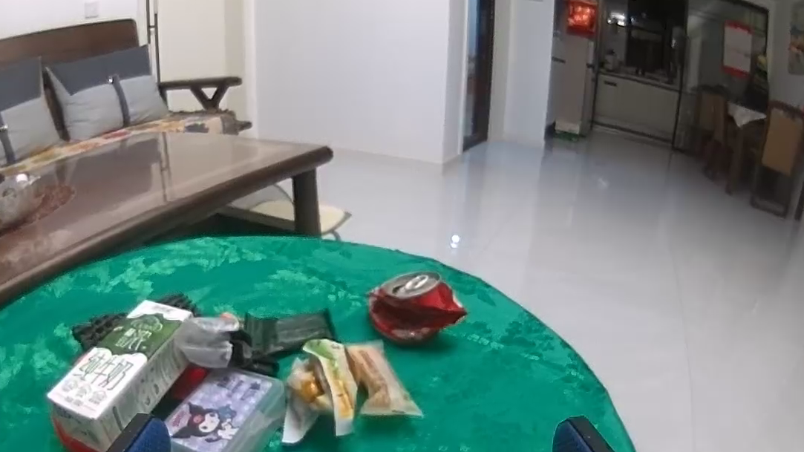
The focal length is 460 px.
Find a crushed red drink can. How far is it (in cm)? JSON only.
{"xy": [410, 308], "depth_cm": 39.2}
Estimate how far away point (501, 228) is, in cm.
188.3
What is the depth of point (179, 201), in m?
0.700
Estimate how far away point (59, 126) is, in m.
1.703
